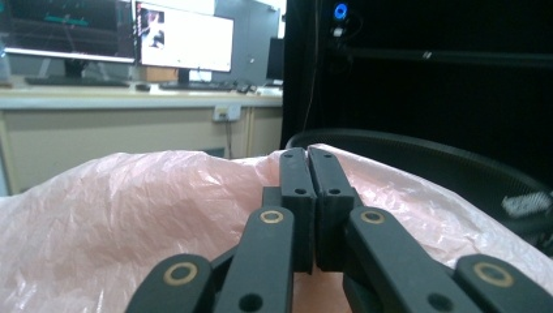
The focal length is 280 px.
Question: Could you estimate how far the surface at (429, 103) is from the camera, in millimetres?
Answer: 1275mm

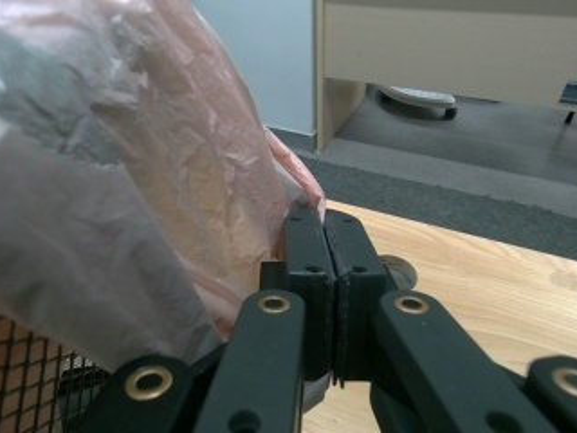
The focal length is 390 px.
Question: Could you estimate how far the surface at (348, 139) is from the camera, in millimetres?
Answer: 1757mm

